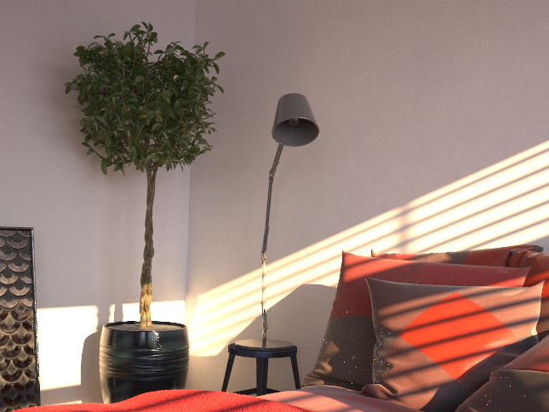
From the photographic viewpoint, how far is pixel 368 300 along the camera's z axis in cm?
273

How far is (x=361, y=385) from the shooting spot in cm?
255

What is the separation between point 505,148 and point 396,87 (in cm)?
64

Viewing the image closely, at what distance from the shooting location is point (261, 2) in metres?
4.13

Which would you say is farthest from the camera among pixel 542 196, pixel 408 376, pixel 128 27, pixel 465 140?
pixel 128 27

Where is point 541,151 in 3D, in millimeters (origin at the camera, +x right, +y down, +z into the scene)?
(1075, -218, 2994)

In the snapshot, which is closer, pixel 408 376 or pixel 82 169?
pixel 408 376

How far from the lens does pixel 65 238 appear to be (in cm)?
388

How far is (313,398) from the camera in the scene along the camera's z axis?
7.20 feet

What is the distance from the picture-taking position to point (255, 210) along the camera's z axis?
408 centimetres

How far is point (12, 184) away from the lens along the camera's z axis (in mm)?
3678

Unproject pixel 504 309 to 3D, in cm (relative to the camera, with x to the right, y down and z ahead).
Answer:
(75, 34, 241)

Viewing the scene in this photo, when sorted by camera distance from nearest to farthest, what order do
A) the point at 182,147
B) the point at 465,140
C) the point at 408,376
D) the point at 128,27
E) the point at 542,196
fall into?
the point at 408,376 → the point at 542,196 → the point at 465,140 → the point at 182,147 → the point at 128,27

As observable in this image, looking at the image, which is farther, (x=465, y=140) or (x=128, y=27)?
(x=128, y=27)

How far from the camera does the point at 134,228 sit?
165 inches

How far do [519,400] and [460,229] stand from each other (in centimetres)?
140

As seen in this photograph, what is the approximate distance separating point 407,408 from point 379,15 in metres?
2.08

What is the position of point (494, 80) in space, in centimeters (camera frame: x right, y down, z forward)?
(93, -53, 316)

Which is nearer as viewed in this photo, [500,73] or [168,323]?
[500,73]

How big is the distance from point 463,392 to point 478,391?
0.47 feet

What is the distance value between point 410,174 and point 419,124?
0.75 feet

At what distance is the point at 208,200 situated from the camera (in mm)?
4347

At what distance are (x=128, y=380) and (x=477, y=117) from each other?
200cm
